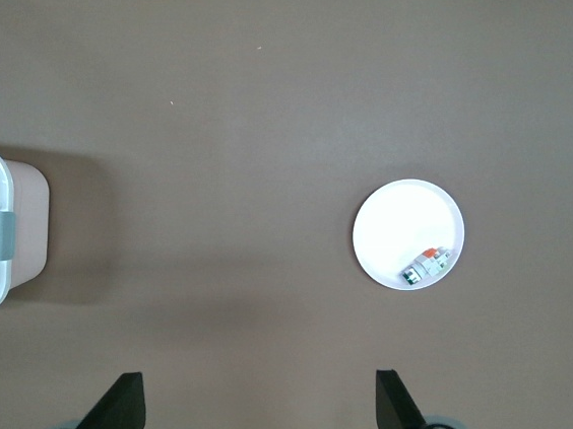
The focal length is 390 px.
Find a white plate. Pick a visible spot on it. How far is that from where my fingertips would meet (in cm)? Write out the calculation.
Where the fingertips would meet: pixel (260, 378), depth ≈ 16.4 cm
White plate: pixel (408, 218), depth ≈ 65.6 cm
Forward = object depth - fingertip depth = 65.6 - 16.4 = 49.2 cm
Right of the fingertips ≈ 21.6 cm
Down from the fingertips ≈ -8.9 cm
Straight-line distance = √(forward² + right² + down²) = √(49.2² + 21.6² + (-8.9)²) = 54.5 cm
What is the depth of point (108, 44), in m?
0.63
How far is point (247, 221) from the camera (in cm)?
66.3
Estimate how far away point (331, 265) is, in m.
0.67
